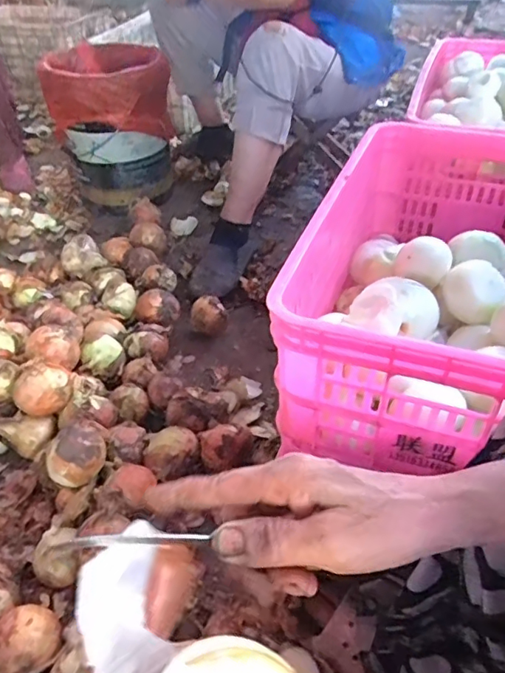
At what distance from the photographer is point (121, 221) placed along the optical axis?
58.13 inches

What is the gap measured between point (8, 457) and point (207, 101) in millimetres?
1250

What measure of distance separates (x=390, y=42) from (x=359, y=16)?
107 millimetres

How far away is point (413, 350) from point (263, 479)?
243 mm

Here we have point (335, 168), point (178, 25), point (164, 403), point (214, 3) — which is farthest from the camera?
point (335, 168)

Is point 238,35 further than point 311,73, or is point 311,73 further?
point 238,35

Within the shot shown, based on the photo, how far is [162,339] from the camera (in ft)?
3.31

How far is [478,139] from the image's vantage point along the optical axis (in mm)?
824

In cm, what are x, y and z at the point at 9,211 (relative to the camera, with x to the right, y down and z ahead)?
(-66.2, -34.1, 145.9)

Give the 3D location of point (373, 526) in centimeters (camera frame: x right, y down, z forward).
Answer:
(5.9, 9.2, 25.8)

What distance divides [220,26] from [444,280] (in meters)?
1.03

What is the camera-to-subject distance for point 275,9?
1.20 meters

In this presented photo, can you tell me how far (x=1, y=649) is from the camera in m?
0.61

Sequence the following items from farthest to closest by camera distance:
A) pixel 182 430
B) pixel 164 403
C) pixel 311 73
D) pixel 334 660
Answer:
pixel 311 73, pixel 164 403, pixel 182 430, pixel 334 660

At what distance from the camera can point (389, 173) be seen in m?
0.88

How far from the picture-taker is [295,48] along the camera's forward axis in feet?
3.50

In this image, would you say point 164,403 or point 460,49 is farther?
point 460,49

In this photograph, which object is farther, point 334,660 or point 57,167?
point 57,167

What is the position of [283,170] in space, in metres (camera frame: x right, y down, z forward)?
(0.094, -0.509, 1.644)

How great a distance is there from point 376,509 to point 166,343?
0.78m

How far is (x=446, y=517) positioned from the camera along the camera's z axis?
0.27 metres

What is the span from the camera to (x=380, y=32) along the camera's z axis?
55.28 inches

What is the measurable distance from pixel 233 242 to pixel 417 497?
3.288 feet
